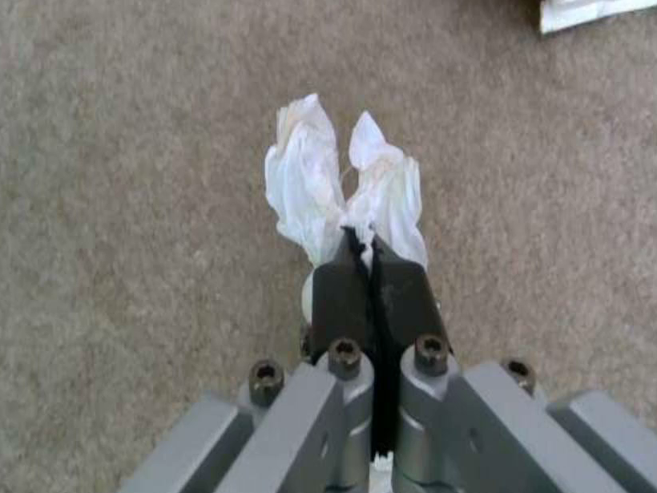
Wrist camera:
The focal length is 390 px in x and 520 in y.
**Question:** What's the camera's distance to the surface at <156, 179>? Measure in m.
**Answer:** About 0.167 meters

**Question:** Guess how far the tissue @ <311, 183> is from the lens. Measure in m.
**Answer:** About 0.138 meters

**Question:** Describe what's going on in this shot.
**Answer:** A gripper with black fingertips and grey linkages is pinching a crumpled white tissue-like item above a beige-brown carpet. Part of another white object is cut off at the top right corner.

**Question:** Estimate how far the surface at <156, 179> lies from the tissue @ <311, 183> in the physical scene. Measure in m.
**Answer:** About 0.074 meters

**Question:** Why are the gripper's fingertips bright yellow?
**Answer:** They aren't yellow, the fingertips are black.

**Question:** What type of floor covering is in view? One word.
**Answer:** Carpet

